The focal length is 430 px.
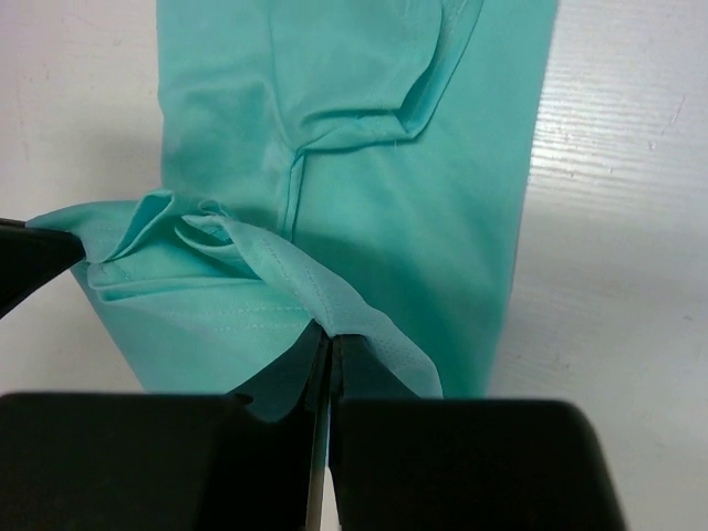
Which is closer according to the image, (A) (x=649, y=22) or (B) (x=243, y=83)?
(A) (x=649, y=22)

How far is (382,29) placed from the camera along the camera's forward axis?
21.7 cm

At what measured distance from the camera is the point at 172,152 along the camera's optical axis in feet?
0.91

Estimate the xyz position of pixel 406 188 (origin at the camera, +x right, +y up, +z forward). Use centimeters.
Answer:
(2.8, 4.4, 22.9)

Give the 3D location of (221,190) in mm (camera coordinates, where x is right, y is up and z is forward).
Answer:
(-82, 50, 268)

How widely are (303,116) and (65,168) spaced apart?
20.5 cm

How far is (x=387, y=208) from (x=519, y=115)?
3.08 inches

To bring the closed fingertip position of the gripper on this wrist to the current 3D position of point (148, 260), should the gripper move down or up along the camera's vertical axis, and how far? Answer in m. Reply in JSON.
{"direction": "up", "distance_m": 0.022}

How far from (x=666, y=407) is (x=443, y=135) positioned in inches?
6.69

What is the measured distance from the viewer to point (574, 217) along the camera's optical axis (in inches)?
8.03

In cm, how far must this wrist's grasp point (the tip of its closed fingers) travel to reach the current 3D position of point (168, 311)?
8.2

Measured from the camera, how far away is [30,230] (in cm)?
19.3

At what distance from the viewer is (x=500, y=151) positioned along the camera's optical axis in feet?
0.69

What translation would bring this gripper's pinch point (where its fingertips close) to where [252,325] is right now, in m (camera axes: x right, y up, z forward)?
(-0.033, -0.004, 0.017)

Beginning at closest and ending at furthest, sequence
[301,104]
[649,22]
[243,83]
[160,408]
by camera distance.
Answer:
[160,408], [649,22], [301,104], [243,83]

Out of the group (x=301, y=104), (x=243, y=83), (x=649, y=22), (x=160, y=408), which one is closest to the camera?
(x=160, y=408)

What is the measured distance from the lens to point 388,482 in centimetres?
3.0

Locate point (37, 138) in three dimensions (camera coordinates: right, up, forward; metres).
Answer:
(-0.236, 0.099, 0.318)

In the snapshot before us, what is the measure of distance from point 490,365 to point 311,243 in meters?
0.12

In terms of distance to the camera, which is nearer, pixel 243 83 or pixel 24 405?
pixel 24 405

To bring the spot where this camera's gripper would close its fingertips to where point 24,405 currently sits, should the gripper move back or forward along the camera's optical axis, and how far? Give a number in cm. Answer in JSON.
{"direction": "back", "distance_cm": 11.6}

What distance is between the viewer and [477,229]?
0.22m

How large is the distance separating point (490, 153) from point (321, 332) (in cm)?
14.2

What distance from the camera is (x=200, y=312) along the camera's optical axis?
0.583ft

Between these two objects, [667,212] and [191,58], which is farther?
[191,58]

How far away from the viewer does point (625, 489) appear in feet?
0.71

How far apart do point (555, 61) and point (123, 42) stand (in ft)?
0.85
